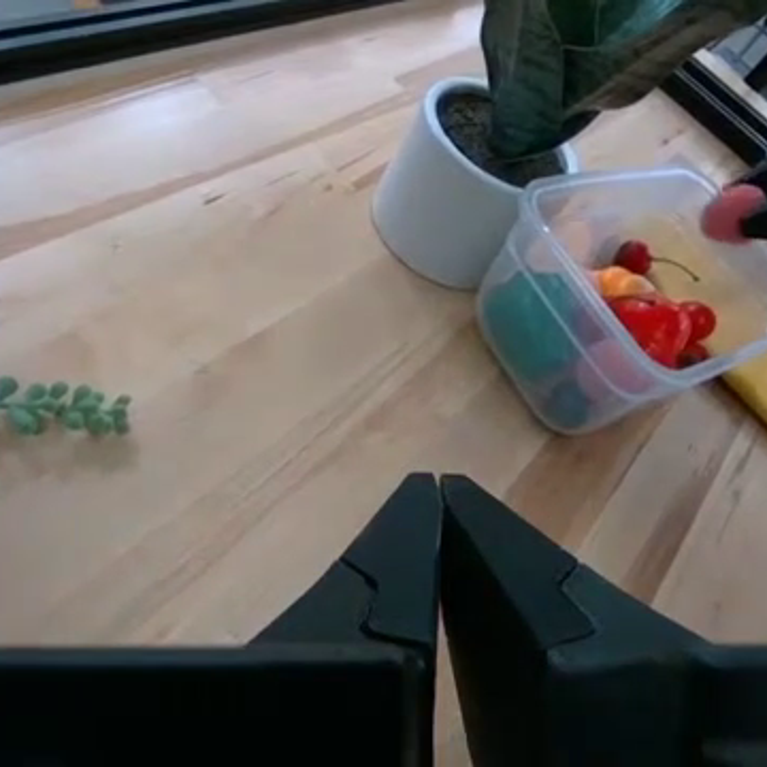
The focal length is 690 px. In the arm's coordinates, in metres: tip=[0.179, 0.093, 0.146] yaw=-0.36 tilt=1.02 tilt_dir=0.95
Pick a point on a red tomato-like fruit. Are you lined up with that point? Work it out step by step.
Red tomato-like fruit: pixel (653, 318)
Where the gripper would land if it went straight down: (225, 711)
Gap right in the image ≈ 0.190 m
Gap up in the image ≈ 0.199 m
Image right, in the arm's axes = (cos(yaw), sin(yaw)) = (cos(-0.36), sin(-0.36)) = (0.936, -0.352)
Image up, in the arm's axes = (-sin(yaw), cos(yaw)) = (0.352, 0.936)
Move = gap right * image right + gap up * image up = 0.190 * (0.936, -0.352) + 0.199 * (0.352, 0.936) = (0.248, 0.119) m
New position = tip + move = (0.179, 0.093) + (0.248, 0.119) = (0.427, 0.212) m
Distance to move = sqrt(0.248^2 + 0.119^2) = 0.275 m
Lined up (within 0.02 m)? 0.275 >= 0.02, so no
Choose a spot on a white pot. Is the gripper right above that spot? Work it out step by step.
White pot: pixel (446, 209)
Where the gripper would land if it went straight down: (225, 711)
Gap right in the image ≈ 0.072 m
Gap up in the image ≈ 0.238 m
Image right, in the arm's axes = (cos(yaw), sin(yaw)) = (cos(-0.36), sin(-0.36)) = (0.936, -0.352)
Image up, in the arm's axes = (-sin(yaw), cos(yaw)) = (0.352, 0.936)
Move = gap right * image right + gap up * image up = 0.072 * (0.936, -0.352) + 0.238 * (0.352, 0.936) = (0.151, 0.197) m
New position = tip + move = (0.179, 0.093) + (0.151, 0.197) = (0.330, 0.290) m
Distance to move = sqrt(0.151^2 + 0.197^2) = 0.248 m
Lined up (within 0.02 m)? 0.248 >= 0.02, so no
